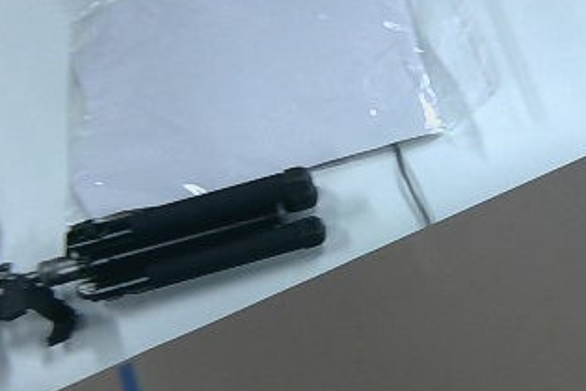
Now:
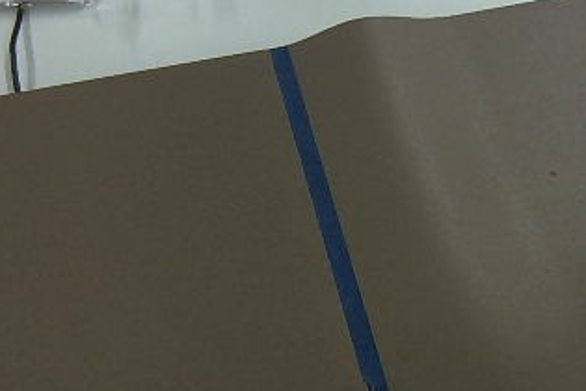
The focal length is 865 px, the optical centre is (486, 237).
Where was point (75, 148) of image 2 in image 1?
[533, 233]
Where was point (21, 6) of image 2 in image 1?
[398, 145]
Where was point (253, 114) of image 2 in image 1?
out of view
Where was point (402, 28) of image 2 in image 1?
out of view
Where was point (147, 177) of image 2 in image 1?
out of view
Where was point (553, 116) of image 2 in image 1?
out of view
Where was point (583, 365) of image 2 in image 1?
out of view
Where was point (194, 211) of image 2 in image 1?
out of view
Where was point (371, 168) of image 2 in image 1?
out of view
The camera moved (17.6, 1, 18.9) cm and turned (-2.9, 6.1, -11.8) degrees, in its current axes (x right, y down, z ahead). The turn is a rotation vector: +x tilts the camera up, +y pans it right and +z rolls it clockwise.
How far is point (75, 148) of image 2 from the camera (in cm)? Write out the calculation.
Same point in image 1: (533, 233)
Lens distortion: small
With the camera's turn undone = (533, 233) rotated by (2.9, -6.1, 11.8) degrees = (446, 190)
Shift in x = 446 − 75 = 371 px
Pixels from centre = 446 − 486 = -40 px
Depth = (focal length × move right − pixels from centre × move ahead) / shift = (865 × 17.6 − (-40) × 18.9) / 371 = (15224 − (-756)) / 371 = 15980 / 371 = 43.1 cm
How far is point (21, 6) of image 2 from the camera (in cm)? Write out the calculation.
Same point in image 1: (398, 145)
Lens distortion: small
With the camera's turn undone = (398, 145) rotated by (2.9, -6.1, 11.8) degrees = (329, 73)
Shift in x = 329 − 21 = 308 px
Pixels from centre = 329 − 486 = -157 px
Depth = (focal length × move right − pixels from centre × move ahead) / shift = (865 × 17.6 − (-157) × 18.9) / 308 = (15224 − (-2967.3)) / 308 = 18191.3 / 308 = 59.1 cm
